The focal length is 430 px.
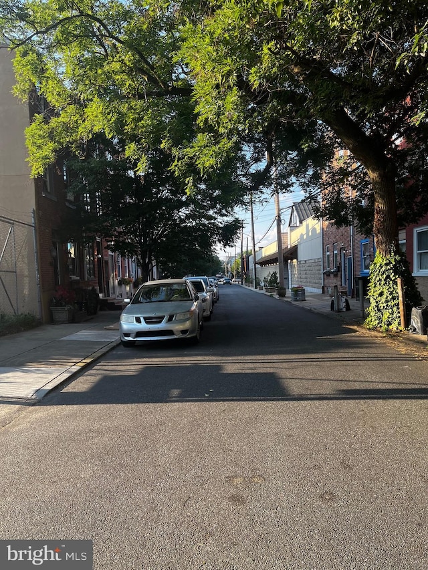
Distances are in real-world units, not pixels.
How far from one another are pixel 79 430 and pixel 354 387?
3625 mm

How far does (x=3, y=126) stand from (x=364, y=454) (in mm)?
14883

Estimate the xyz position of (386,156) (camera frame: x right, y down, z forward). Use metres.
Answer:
(4.49, -3.35, 11.24)

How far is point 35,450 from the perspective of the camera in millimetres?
4199

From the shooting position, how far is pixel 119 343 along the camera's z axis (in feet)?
34.8

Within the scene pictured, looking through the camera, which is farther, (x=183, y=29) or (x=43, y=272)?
(x=43, y=272)

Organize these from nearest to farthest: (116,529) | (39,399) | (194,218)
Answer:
(116,529) < (39,399) < (194,218)

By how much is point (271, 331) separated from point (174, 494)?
357 inches

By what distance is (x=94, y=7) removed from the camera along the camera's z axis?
10.4 m

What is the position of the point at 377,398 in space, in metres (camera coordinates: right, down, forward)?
(2.06, 1.43, 5.43)

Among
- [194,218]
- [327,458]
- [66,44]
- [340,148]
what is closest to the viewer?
[327,458]

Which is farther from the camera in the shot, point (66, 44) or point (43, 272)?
point (43, 272)

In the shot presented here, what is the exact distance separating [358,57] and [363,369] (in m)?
6.22

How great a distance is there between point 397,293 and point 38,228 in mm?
11314

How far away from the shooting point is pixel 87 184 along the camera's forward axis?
15016 mm

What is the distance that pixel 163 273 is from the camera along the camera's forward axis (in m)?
36.5

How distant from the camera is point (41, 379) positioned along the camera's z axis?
6852mm

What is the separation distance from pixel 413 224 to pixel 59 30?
13368mm

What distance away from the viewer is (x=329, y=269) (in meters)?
28.6

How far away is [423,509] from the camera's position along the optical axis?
2.97 meters

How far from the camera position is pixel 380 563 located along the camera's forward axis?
8.02 ft

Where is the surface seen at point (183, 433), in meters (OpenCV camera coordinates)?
(-0.32, 1.54, 4.47)

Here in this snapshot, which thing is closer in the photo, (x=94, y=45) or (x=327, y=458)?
(x=327, y=458)
